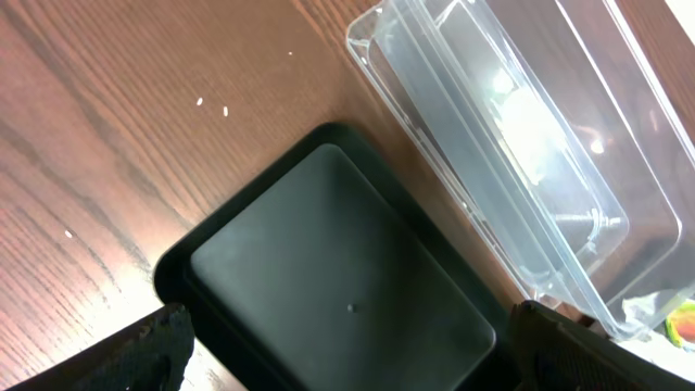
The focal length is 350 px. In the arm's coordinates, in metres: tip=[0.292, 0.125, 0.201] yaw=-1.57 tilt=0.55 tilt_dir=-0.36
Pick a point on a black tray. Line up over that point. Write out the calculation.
Black tray: pixel (333, 297)
Where the gripper would land: (294, 249)
Offset right in the image ≈ 0.034 m
Offset up in the image ≈ -0.040 m
Image right, in the arm's axes = (cos(yaw), sin(yaw)) = (cos(-1.57), sin(-1.57)) = (0.001, -1.000)
Image up, in the arm's axes = (-sin(yaw), cos(yaw)) = (1.000, 0.001)
Move = offset right × image right + offset up × image up = 0.034 × (0.001, -1.000) + (-0.040) × (1.000, 0.001) = (-0.040, -0.034) m
New position = tip + move = (0.292, 0.125) + (-0.040, -0.034) = (0.252, 0.091) m
Length of the move = √((-0.040)² + (-0.034)²) = 0.052 m
Lined up before moving (within 0.02 m)? 0.052 ≥ 0.02, so no
